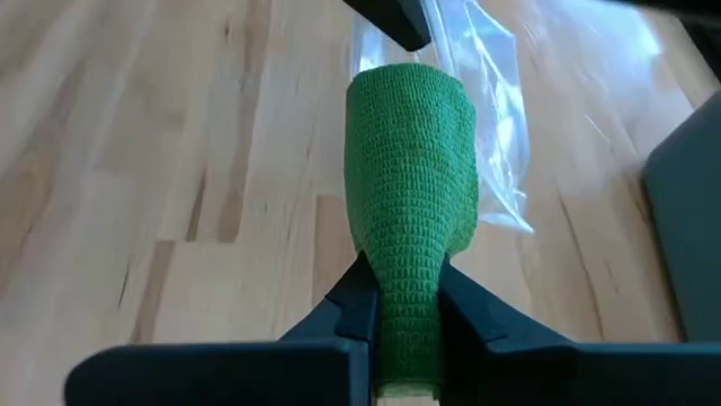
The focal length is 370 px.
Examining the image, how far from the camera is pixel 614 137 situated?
303mm

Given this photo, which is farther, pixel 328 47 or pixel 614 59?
pixel 614 59

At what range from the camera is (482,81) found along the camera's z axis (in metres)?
0.294

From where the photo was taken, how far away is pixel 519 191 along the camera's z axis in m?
0.258

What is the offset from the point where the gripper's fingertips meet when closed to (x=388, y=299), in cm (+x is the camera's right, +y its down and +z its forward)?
(-0.6, 0.2, -3.1)

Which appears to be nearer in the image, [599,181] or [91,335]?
[91,335]

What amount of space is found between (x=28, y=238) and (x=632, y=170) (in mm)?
404

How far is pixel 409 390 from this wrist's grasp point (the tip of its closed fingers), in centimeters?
4.0

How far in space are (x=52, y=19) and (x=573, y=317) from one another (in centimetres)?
40.5

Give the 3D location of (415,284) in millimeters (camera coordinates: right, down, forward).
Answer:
(10, 18, 80)

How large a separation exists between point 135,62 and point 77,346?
187mm

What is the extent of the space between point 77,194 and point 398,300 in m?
0.212

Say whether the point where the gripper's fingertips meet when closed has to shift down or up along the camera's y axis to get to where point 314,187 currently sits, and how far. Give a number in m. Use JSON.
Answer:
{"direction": "up", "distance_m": 0.029}

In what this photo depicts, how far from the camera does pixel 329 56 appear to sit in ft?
0.945

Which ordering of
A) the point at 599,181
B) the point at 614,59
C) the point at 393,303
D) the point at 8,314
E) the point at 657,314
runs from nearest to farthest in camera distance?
1. the point at 393,303
2. the point at 8,314
3. the point at 657,314
4. the point at 599,181
5. the point at 614,59

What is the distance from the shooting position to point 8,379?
0.160 m

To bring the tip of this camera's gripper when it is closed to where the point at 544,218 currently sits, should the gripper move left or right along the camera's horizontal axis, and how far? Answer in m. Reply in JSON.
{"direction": "right", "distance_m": 0.112}

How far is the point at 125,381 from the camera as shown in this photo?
36mm

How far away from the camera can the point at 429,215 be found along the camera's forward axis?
9.0cm

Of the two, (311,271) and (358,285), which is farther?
(311,271)

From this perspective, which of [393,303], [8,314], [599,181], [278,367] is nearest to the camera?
[278,367]

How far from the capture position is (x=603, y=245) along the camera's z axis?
24.9cm

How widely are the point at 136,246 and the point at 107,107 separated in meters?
0.102

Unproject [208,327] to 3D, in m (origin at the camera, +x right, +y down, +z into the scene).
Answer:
(-0.080, 0.062, 0.184)

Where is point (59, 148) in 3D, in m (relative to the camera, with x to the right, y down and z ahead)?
(-0.183, -0.033, 0.213)

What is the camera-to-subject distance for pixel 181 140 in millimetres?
230
